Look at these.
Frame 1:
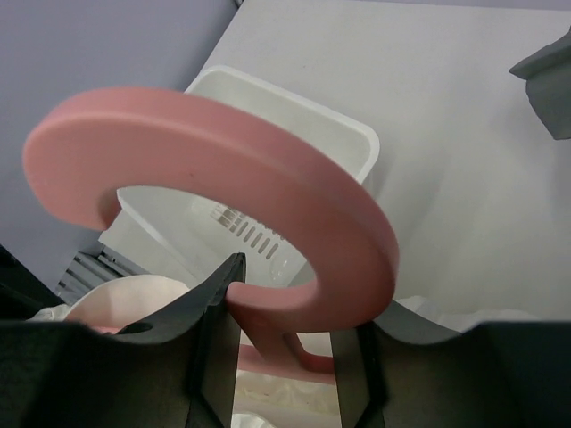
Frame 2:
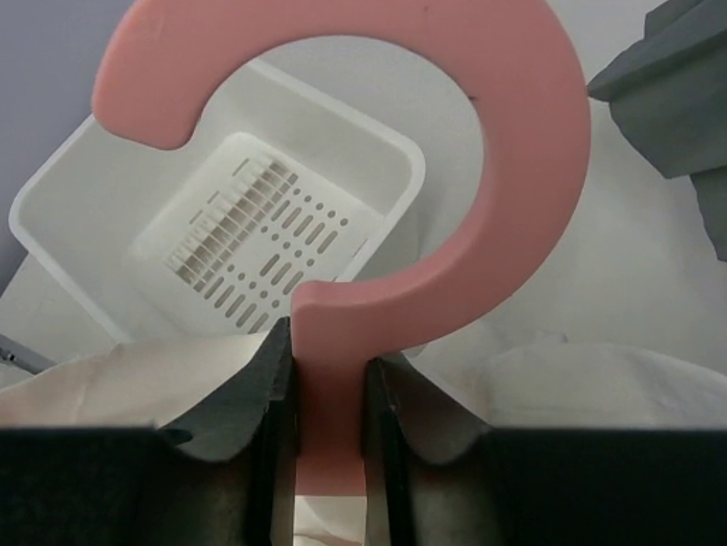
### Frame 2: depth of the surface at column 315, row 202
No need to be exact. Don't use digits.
six hundred twenty-three millimetres

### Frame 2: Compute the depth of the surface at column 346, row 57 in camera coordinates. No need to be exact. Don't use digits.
seven hundred twenty-eight millimetres

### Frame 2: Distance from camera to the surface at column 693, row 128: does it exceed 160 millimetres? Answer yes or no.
yes

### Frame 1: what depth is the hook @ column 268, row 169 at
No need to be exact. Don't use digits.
fifty-two millimetres

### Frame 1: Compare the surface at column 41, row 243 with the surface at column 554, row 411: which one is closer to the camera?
the surface at column 554, row 411

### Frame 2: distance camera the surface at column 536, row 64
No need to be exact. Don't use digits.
seventy-eight millimetres

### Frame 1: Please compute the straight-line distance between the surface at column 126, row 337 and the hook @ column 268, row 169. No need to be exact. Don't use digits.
forty-two millimetres

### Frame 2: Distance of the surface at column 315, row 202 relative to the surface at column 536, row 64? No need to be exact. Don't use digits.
five hundred fifty-three millimetres

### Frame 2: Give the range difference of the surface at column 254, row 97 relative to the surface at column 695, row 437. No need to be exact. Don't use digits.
five hundred forty-nine millimetres

